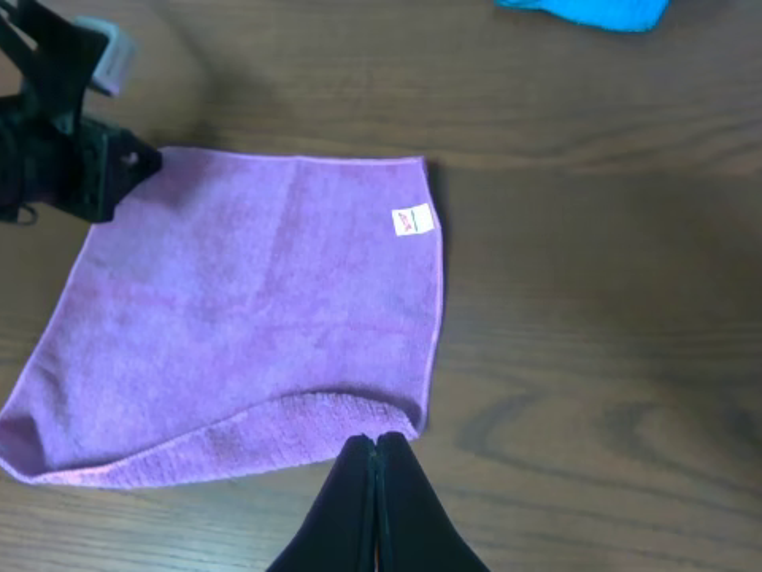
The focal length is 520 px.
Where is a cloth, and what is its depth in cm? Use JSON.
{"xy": [237, 347], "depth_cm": 39.1}
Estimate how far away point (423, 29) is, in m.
0.489
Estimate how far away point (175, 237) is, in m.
0.436
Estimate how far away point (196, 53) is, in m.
0.515
